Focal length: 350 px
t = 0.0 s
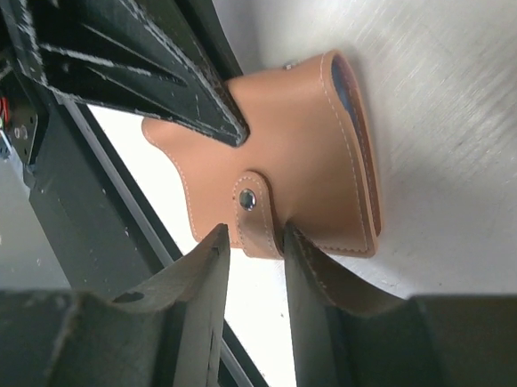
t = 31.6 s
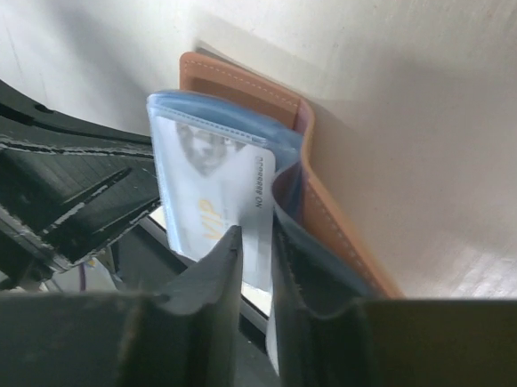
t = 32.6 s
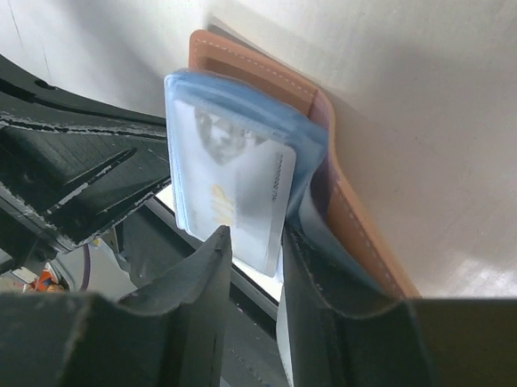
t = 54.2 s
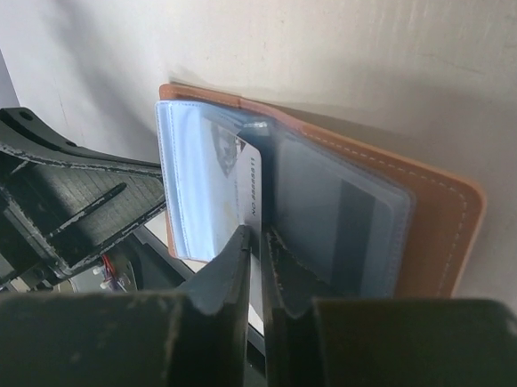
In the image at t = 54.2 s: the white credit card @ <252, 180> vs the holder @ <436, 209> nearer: the holder
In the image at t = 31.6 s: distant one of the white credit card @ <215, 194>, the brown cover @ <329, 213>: the white credit card
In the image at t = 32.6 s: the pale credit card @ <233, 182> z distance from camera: 145 mm
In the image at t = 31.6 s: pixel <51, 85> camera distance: 271 mm
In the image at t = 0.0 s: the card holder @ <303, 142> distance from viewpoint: 124 mm
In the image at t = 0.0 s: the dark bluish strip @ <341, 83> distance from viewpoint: 112 mm
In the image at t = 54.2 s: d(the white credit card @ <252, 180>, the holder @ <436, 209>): 70 mm
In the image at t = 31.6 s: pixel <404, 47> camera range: 99 mm
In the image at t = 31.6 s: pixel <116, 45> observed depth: 190 mm
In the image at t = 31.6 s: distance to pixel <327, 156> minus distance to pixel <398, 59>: 32 mm
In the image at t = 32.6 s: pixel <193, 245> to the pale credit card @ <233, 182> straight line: 131 mm
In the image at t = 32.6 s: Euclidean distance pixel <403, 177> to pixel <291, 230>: 45 mm
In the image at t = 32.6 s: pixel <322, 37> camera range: 115 mm
